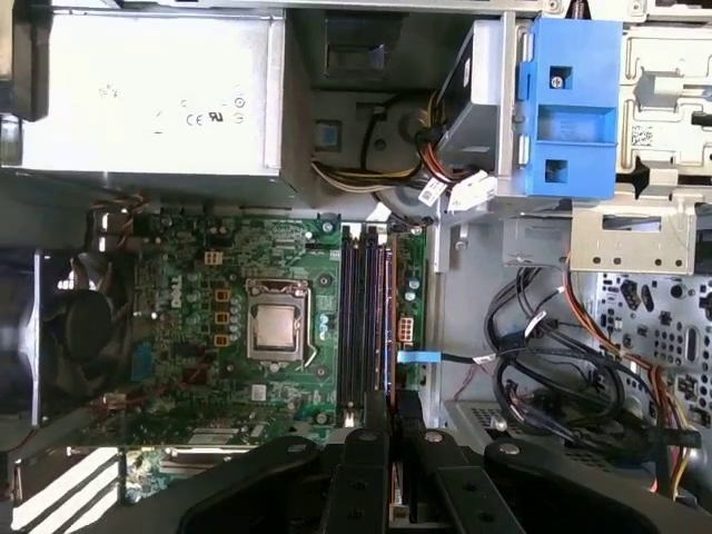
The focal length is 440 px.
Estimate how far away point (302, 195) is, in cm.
29.7
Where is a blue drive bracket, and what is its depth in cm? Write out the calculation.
Pixel: (567, 86)
Edge pixels: (521, 106), (616, 110)
Size in pixels = √((616 - 521)² + (110 - 106)²) = 95 px
True size ≈ 4.3 cm
Distance from the camera = focal length × true size / size in pixels = 440 × 4.3 / 95 = 19.9 cm
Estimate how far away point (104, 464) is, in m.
0.345
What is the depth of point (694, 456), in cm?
23.4
